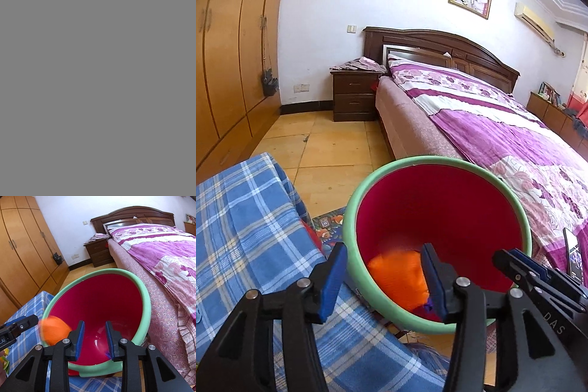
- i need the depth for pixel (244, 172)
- 25.4 centimetres or so.
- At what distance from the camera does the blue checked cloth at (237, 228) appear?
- It's about 17.7 centimetres away.
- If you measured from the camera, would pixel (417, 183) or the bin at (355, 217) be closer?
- Closer: the bin at (355, 217)
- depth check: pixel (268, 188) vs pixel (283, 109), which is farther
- Pixel (283, 109) is further away.
